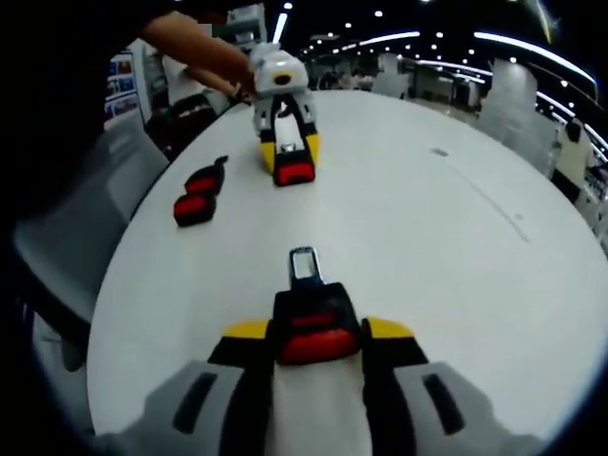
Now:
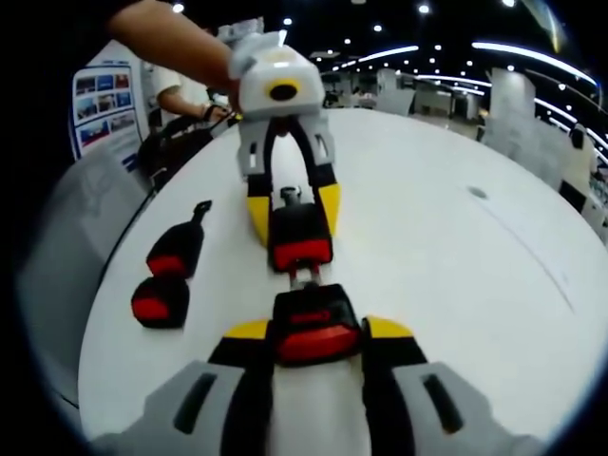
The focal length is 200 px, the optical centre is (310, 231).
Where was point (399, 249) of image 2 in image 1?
[360, 176]
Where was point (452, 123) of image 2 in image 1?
[454, 109]
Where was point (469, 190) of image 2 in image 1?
[433, 151]
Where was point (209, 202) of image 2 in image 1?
[226, 157]
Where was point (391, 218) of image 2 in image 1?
[359, 161]
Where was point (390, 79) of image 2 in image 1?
[391, 63]
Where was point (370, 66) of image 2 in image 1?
[371, 50]
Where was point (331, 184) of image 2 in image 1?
[314, 134]
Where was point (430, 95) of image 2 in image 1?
[432, 80]
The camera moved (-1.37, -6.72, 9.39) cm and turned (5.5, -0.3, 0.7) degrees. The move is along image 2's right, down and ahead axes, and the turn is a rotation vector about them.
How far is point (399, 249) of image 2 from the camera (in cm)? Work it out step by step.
Same point in image 1: (360, 176)
Lens distortion: too large to triangulate
Depth by eye ≈ 17.3 cm
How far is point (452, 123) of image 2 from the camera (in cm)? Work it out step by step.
Same point in image 1: (454, 109)
Lens distortion: too large to triangulate
Depth by eye ≈ 380.8 cm
